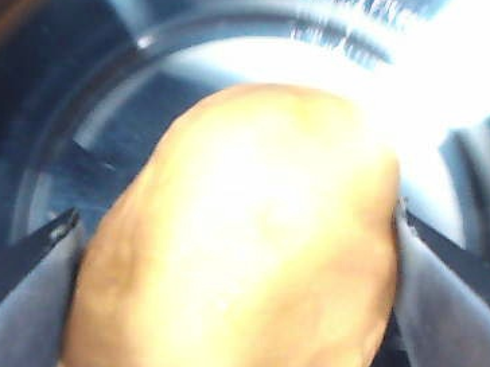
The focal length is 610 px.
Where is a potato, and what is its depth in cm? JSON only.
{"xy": [242, 261], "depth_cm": 10.7}
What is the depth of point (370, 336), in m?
0.12
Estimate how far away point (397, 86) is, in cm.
18.2
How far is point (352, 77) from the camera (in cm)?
19.0
